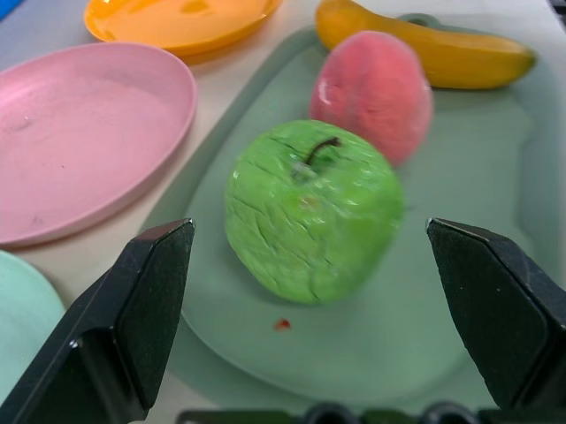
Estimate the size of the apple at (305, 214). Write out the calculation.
Actual span ≈ 7.0 cm
Edges: (262, 283), (356, 135)
Span in pixels = sqrt((356 - 262)^2 + (283 - 135)^2) = 175 px
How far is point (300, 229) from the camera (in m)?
0.122
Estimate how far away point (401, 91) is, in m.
0.166
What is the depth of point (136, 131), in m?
0.248
